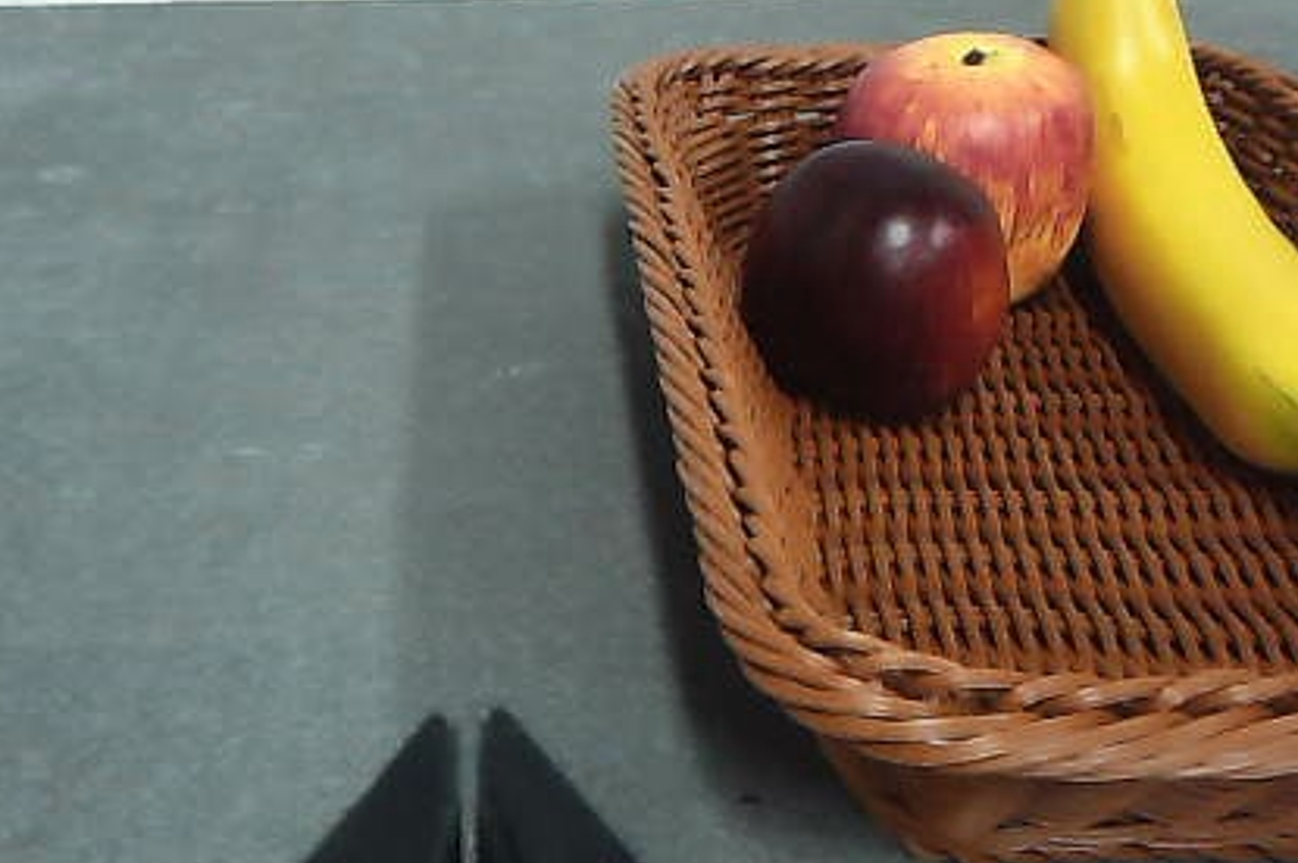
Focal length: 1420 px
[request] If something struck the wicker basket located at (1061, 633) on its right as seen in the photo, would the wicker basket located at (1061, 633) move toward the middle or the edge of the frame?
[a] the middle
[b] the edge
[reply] a
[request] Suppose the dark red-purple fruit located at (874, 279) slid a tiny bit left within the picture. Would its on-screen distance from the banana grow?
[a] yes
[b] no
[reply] a
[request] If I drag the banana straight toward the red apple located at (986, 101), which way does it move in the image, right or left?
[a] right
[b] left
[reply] b
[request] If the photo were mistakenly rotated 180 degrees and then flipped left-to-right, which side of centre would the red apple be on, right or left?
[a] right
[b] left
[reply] a
